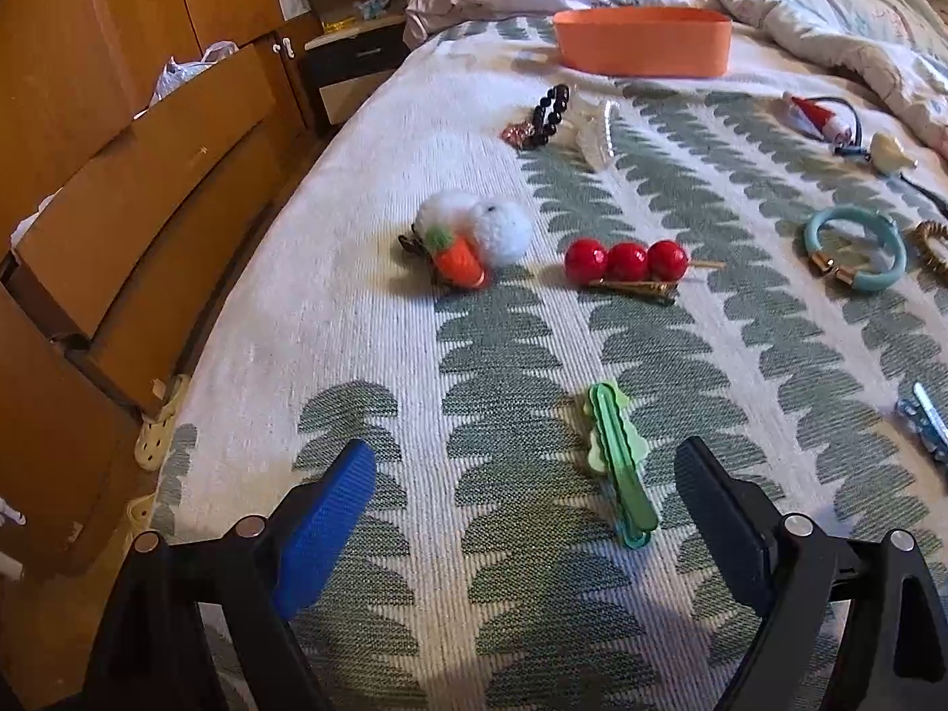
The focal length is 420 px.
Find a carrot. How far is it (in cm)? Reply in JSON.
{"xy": [457, 263], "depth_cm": 16.3}
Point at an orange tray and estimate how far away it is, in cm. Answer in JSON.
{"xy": [651, 43], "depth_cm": 33.2}
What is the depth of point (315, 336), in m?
0.173
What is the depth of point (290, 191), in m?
1.184
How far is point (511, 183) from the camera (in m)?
0.239
